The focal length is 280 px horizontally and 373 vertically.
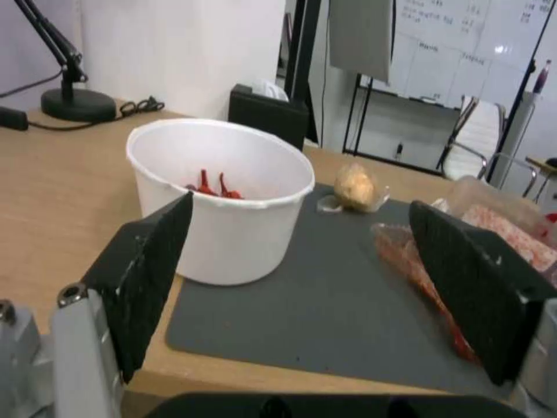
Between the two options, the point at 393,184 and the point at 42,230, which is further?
the point at 393,184

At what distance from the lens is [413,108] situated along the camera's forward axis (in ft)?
10.101

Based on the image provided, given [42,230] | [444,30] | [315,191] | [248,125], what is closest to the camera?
[42,230]

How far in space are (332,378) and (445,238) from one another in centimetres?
19.8

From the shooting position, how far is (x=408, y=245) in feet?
1.381

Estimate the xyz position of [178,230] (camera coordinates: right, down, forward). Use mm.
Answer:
(-39, 7, 111)

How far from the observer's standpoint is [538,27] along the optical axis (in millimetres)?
2720

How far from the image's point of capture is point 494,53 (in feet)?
9.157

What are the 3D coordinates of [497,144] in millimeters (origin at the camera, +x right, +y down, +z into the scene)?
(2031, -445, 2574)

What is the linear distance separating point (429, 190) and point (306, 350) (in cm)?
63.1

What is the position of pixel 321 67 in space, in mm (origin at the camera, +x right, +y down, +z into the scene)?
(444, -1093, 2891)

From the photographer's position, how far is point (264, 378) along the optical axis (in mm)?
250

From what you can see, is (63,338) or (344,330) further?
(344,330)

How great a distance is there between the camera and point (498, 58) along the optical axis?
280.5 cm

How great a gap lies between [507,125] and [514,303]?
3.923 metres

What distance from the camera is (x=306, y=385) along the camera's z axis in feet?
0.829

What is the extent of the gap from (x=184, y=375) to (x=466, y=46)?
135.51 inches

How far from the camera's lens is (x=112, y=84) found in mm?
808

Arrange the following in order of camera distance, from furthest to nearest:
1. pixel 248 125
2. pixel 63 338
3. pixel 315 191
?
1. pixel 248 125
2. pixel 315 191
3. pixel 63 338

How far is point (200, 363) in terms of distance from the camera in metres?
0.249

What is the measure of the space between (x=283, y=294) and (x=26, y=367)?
27.5 cm

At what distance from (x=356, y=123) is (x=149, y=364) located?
10.160 feet
